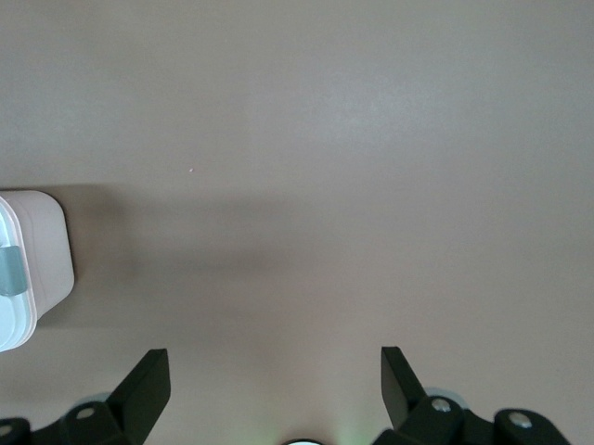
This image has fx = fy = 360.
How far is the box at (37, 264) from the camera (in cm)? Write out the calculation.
Actual size ≈ 20.1 cm
Opposite edges: (37, 191), (37, 320)
Size in the image = 320 − 191 = 129 px
Distance = focal length × actual size / size in the image = 360 × 20.1 / 129 = 56.1 cm
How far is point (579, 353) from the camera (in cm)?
63.5
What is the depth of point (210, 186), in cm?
59.1
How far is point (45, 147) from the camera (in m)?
0.584
